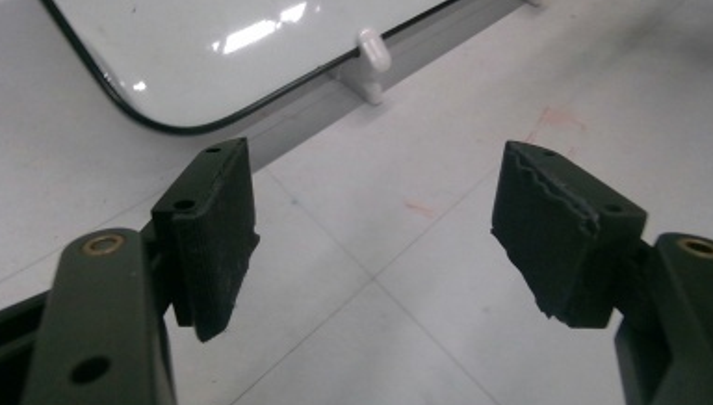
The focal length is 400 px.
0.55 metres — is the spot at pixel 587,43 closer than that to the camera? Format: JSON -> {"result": true}
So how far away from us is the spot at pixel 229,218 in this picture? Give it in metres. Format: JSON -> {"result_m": 0.092}
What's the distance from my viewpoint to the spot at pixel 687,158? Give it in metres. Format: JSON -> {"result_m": 0.229}
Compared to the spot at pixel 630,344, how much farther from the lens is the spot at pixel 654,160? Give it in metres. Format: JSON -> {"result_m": 0.150}
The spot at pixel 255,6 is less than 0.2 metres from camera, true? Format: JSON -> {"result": true}
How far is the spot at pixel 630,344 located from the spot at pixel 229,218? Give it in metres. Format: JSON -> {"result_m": 0.085}
